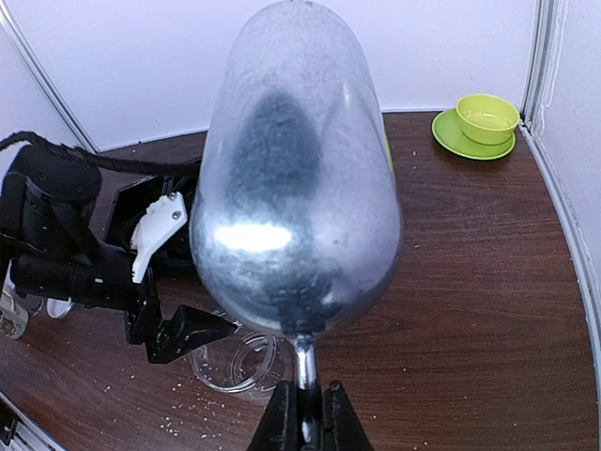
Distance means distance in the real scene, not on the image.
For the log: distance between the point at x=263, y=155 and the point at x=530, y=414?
They're about 36.7 centimetres apart.
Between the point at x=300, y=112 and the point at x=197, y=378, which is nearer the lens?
The point at x=300, y=112 is closest.
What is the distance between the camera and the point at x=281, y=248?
Roughly 6.8 centimetres.
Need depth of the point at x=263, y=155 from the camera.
It's roughly 7.3 centimetres from the lens.
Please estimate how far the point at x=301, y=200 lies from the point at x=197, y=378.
My estimate is 36.8 centimetres.
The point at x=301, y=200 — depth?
It's roughly 6.8 centimetres from the lens.
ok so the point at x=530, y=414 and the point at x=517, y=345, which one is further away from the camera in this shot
I'd go with the point at x=517, y=345.
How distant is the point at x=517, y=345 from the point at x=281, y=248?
I get 35.3 centimetres.
